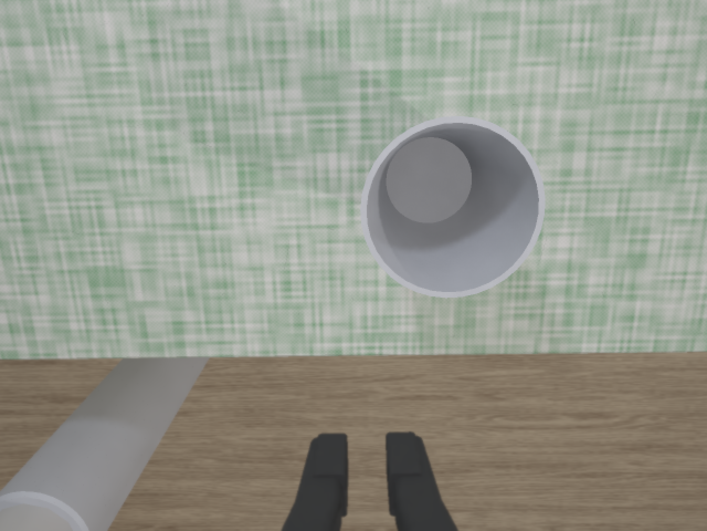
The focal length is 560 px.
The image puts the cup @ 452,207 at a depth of 37 cm.
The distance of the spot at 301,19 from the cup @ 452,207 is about 15 cm.
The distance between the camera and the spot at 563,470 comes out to 120 cm.
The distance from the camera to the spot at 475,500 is 123 cm.
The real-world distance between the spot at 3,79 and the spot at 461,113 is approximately 29 cm.
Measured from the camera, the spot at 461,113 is 36 cm away.
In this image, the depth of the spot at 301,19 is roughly 34 cm.
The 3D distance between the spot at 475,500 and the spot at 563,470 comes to 20 cm.
